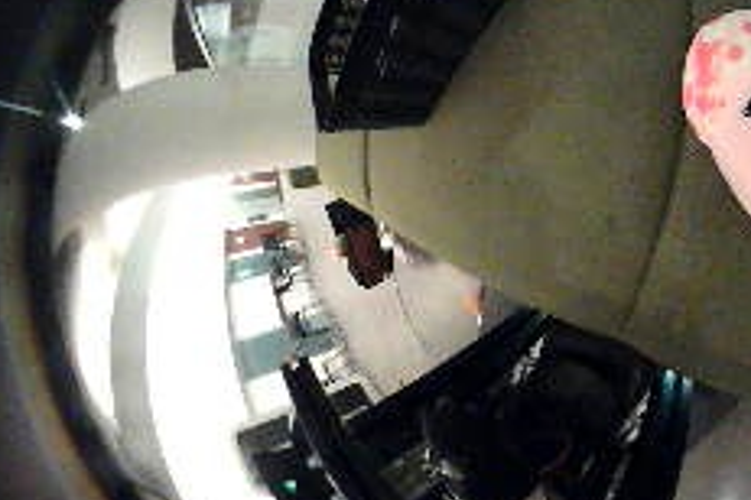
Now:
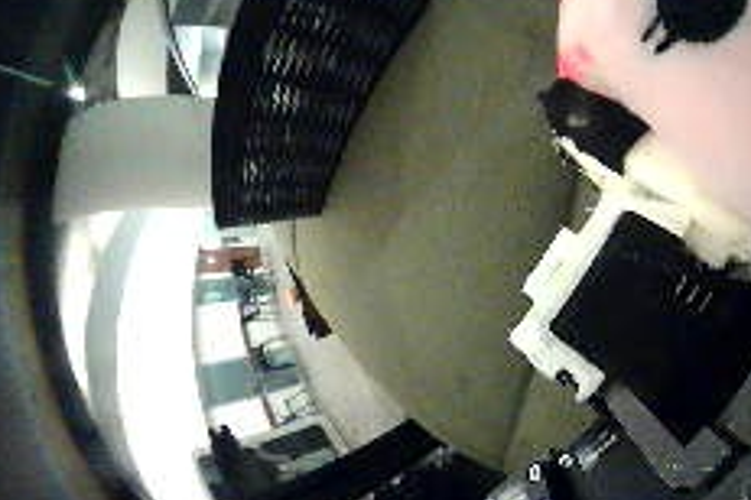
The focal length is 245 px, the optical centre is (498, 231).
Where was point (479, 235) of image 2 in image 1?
[625, 97]
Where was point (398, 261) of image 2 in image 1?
[539, 133]
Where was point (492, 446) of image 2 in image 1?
[623, 290]
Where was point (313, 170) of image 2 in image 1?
[436, 75]
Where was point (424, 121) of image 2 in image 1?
[563, 26]
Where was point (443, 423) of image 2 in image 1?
[571, 285]
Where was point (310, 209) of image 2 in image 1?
[423, 115]
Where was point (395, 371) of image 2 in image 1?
[517, 247]
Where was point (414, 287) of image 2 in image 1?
[558, 151]
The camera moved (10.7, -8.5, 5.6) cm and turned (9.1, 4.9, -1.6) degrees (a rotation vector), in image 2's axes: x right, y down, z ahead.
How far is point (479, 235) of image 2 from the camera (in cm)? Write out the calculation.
Match in image 1: (625, 97)
Lens distortion: too large to triangulate
Estimated depth ≈ 15.0 cm
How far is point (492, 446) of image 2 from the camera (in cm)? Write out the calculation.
Match in image 1: (623, 290)
Lens distortion: too large to triangulate
Estimated depth ≈ 16.4 cm
